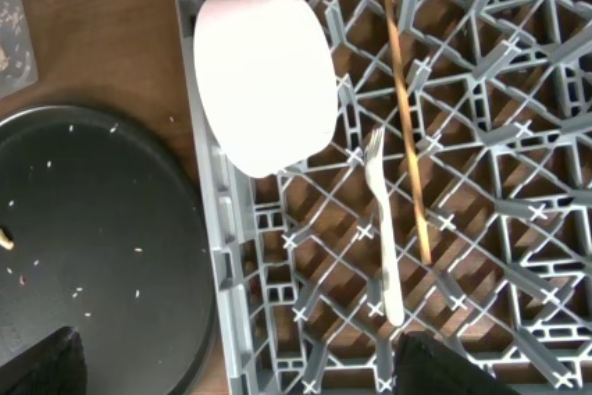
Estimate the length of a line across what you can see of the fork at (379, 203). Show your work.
Physical span ≈ 15.9 cm
Opposite edges: (371, 132), (394, 324)
Span in the image = √((394 − 371)² + (324 − 132)²) = 193 px
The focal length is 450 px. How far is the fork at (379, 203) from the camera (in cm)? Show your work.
Distance from the camera = focal length × physical span ÷ span in the image = 450 × 15.9 ÷ 193 = 37.1 cm
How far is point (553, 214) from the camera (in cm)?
34.8
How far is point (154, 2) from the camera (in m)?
0.454
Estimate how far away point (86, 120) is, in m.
0.471
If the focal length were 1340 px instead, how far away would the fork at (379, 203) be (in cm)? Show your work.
Distance from the camera = focal length × physical span ÷ span in the image = 1340 × 15.9 ÷ 193 = 110.4 cm
